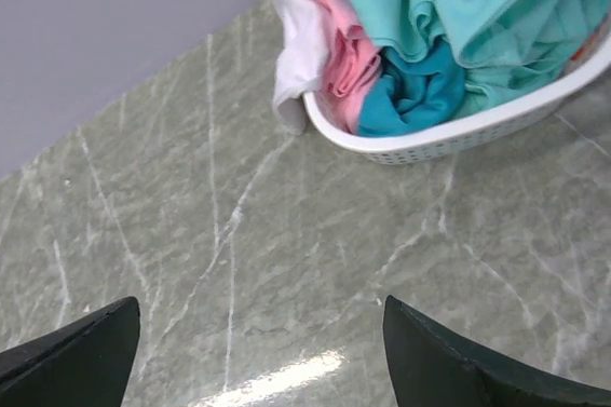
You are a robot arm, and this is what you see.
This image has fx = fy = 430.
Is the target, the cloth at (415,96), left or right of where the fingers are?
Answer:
right
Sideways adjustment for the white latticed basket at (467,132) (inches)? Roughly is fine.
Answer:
right 6 inches
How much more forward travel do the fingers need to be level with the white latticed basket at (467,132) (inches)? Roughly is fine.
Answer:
7 inches
